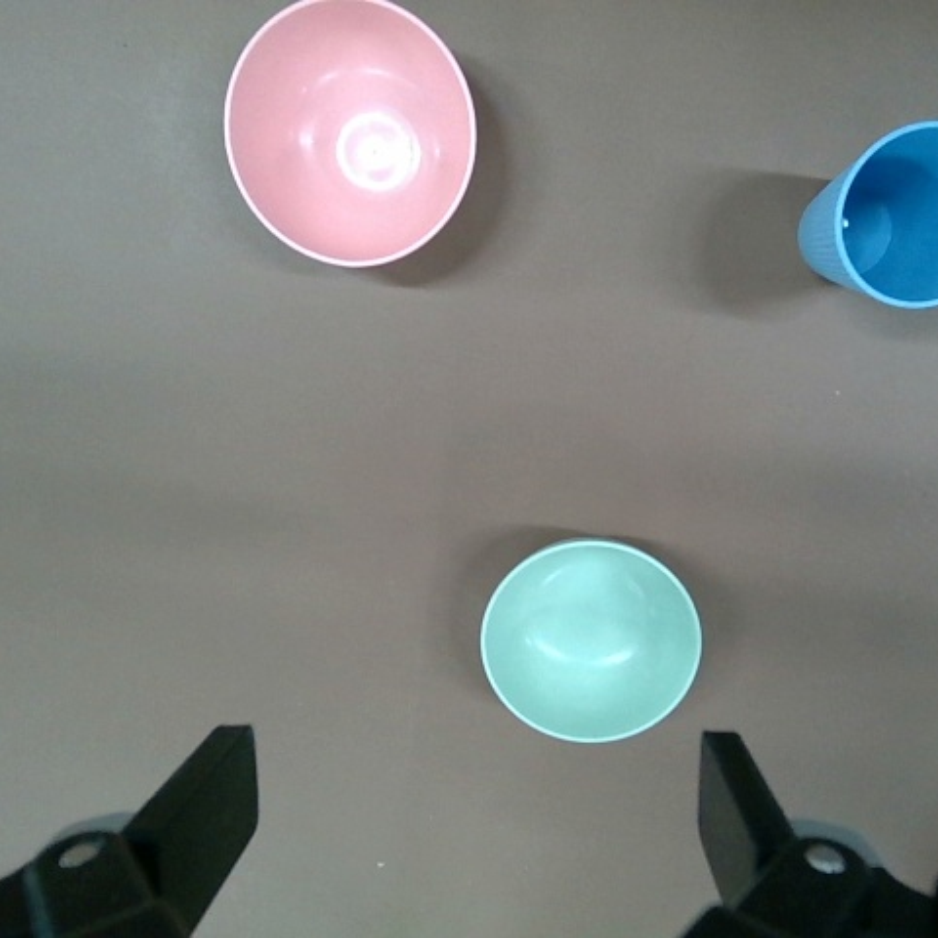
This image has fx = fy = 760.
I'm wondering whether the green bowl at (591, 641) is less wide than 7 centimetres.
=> No.
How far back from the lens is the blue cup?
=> About 42.3 centimetres.
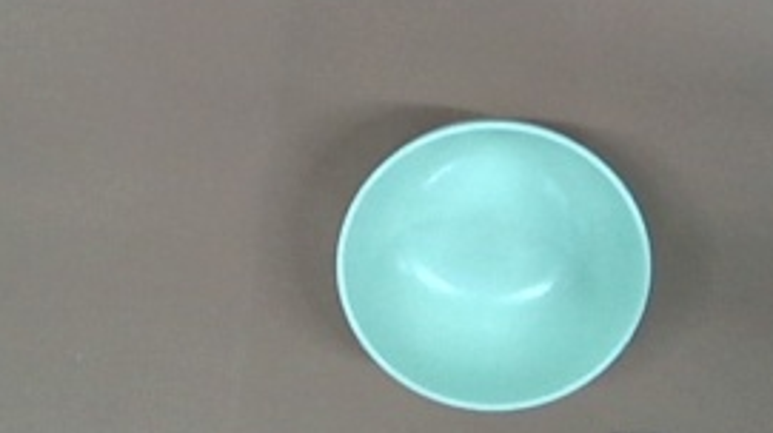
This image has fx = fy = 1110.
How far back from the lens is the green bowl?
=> About 52.7 centimetres.
